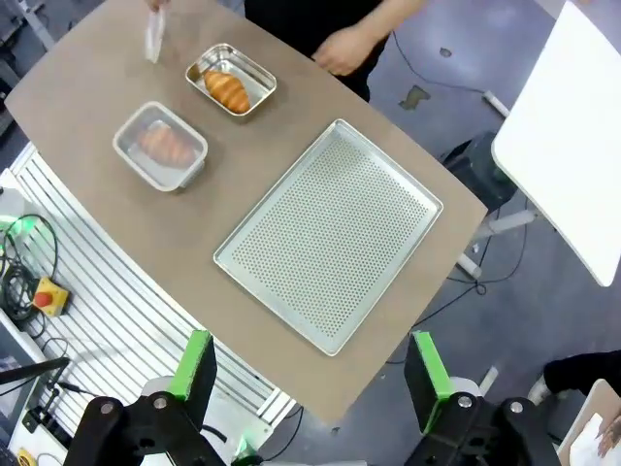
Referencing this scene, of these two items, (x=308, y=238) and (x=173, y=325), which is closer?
(x=308, y=238)

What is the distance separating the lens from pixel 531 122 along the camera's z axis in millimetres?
830

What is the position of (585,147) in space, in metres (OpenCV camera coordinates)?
(0.877, -0.297, 0.852)

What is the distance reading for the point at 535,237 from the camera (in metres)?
1.754

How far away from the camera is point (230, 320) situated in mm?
657

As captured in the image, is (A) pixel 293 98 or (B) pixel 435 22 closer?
(A) pixel 293 98

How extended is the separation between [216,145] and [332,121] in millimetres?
256

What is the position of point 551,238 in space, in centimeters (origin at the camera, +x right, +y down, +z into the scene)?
(144.2, -1.0, 176.9)

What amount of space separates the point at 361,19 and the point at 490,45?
187.6cm

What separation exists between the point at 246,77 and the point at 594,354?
6.021 ft

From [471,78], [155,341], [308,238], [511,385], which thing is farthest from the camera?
[471,78]

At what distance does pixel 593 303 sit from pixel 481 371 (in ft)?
3.311

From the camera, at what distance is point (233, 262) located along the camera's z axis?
0.674m

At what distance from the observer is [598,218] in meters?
0.814

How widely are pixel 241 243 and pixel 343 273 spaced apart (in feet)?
0.696

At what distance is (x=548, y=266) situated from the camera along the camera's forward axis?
173.8 cm

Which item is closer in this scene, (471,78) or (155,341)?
(155,341)

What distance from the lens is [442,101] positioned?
1828mm

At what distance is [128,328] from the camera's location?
0.759 meters

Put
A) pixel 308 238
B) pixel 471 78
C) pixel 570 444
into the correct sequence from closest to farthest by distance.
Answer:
pixel 308 238, pixel 570 444, pixel 471 78

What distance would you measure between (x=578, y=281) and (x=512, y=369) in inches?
29.44

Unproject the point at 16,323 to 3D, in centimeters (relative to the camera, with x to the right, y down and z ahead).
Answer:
(-81.2, 23.0, 69.9)

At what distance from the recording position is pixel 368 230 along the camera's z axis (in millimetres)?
717
